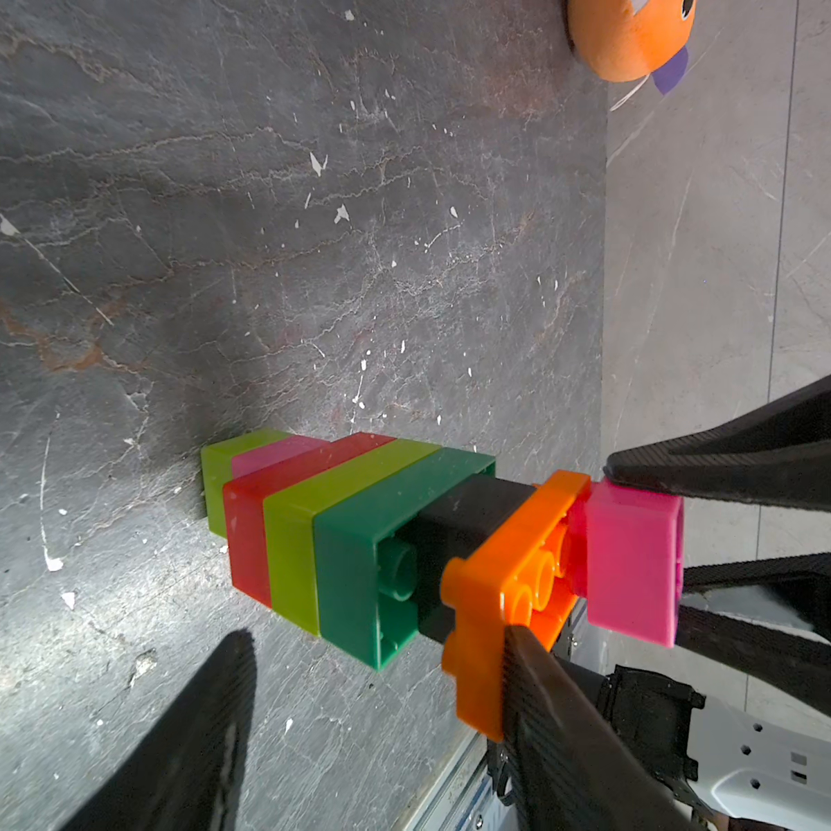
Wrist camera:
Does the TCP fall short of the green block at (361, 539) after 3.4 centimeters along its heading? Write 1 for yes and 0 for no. 0
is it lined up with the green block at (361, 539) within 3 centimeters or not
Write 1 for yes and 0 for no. 1
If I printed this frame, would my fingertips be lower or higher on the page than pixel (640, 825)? higher
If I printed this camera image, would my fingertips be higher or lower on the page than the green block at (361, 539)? lower
